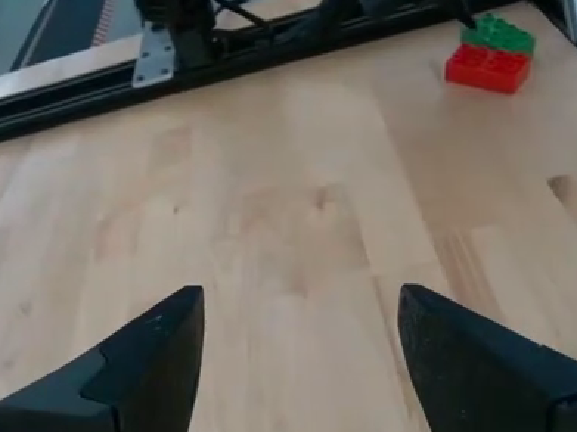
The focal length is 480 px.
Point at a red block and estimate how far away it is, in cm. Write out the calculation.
Location: (490, 70)
Opposite edges: (448, 62), (528, 76)
Span in the image = √((528 − 448)² + (76 − 62)²) = 81 px
Physical span ≈ 6.9 cm
Depth = focal length × physical span ÷ span in the image = 480 × 6.9 ÷ 81 = 40.9 cm
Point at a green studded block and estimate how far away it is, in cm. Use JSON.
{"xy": [498, 36], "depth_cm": 44.1}
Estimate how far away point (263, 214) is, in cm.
40.4
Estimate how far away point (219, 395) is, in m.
0.313
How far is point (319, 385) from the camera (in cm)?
30.0
